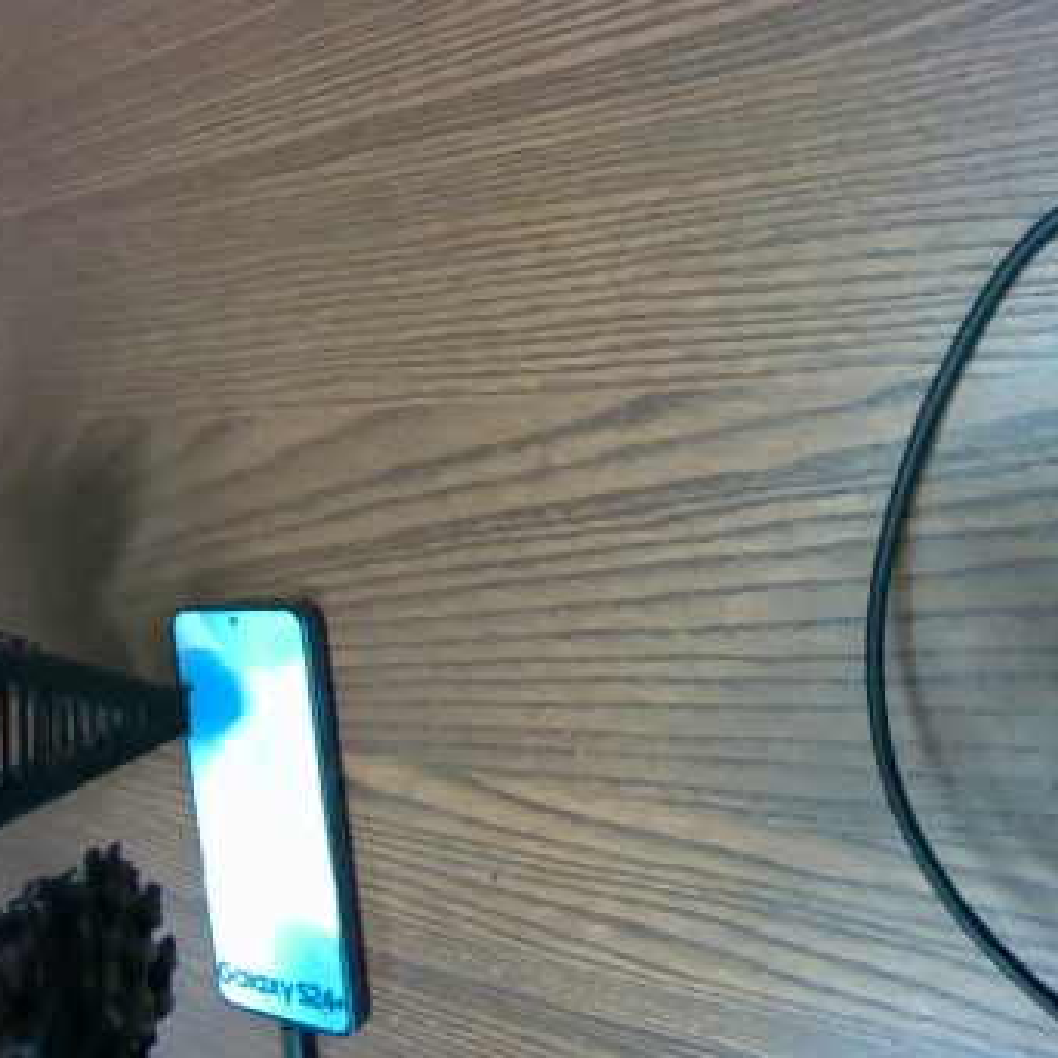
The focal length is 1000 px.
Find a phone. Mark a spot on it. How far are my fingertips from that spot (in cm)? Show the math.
Where the fingertips would meet: pixel (658, 918), depth ≈ 9.5 cm
Phone: pixel (254, 667), depth ≈ 35.7 cm
Ahead = object depth - fingertip depth = 35.7 - 9.5 = 26.2 cm
Right of the fingertips ≈ -14.5 cm
Down from the fingertips ≈ 0.7 cm
Total distance = sqrt(ahead^2 + right^2 + down^2) = sqrt(26.2^2 + (-14.5)^2 + 0.7^2) = 30.0 cm
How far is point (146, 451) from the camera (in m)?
0.388
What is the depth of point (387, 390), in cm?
32.7
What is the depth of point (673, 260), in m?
0.274
